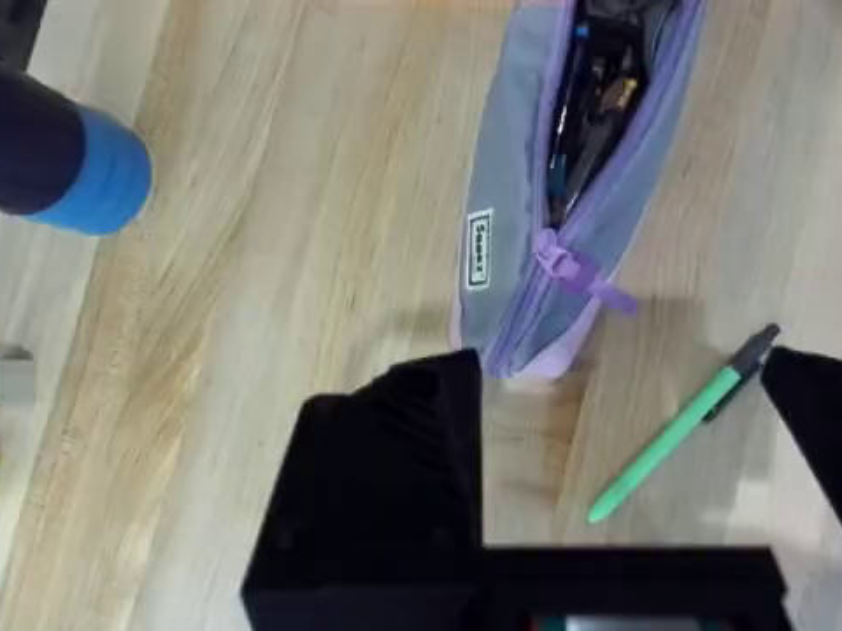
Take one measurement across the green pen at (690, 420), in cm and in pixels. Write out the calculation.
True span ≈ 14.6 cm
Endpoints: (592, 521), (779, 329)
Span in the image = sqrt((779 - 592)^2 + (521 - 329)^2) = 268 px
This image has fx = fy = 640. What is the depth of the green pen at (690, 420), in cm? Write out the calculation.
Distance = focal length * true span / span in the image = 640 * 14.6 / 268 = 34.9 cm
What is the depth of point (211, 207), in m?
0.400
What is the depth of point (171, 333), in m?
0.398
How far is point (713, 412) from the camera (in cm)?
34.6
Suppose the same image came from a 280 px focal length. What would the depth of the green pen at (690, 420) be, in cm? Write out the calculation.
Distance = focal length * true span / span in the image = 280 * 14.6 / 268 = 15.3 cm
